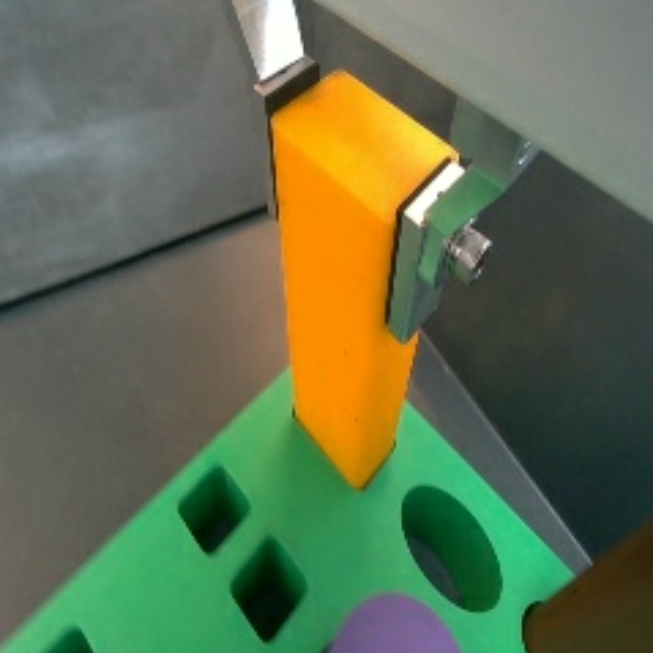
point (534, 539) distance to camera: 9 in.
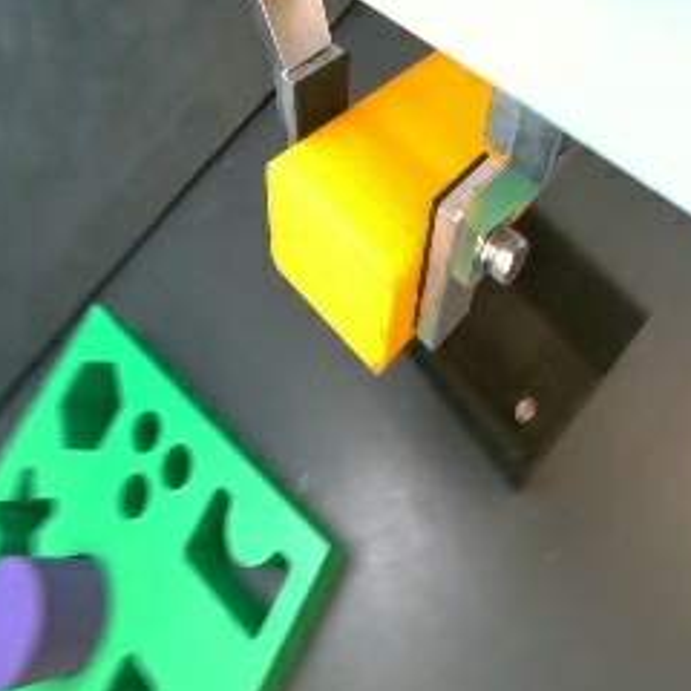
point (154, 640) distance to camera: 10 in.
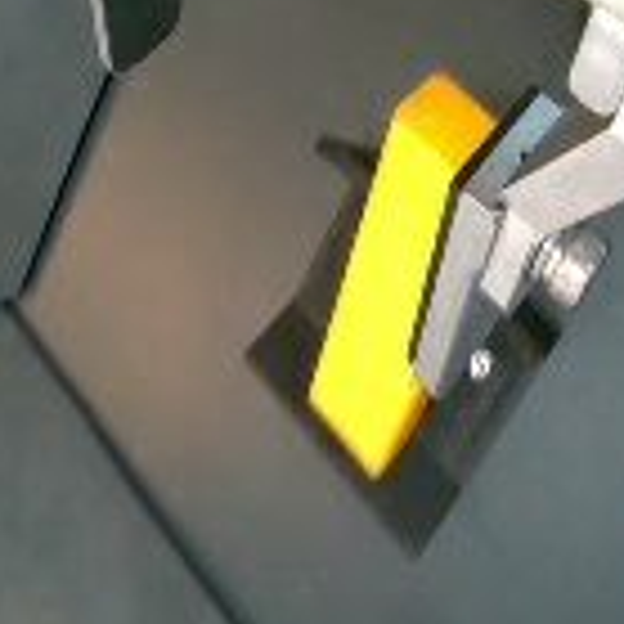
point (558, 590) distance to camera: 14 in.
